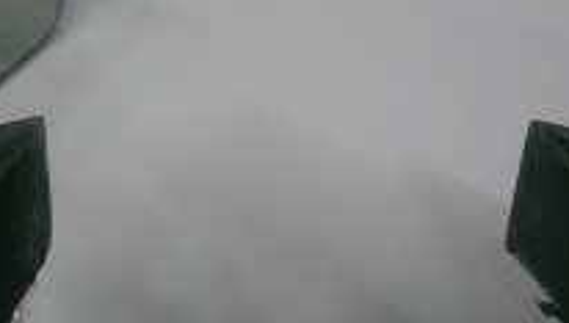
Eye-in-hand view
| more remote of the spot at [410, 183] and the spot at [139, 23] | the spot at [139, 23] |
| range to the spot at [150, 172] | 14.3 cm |
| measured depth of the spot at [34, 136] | 8.4 cm |
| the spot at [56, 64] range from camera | 16.3 cm |
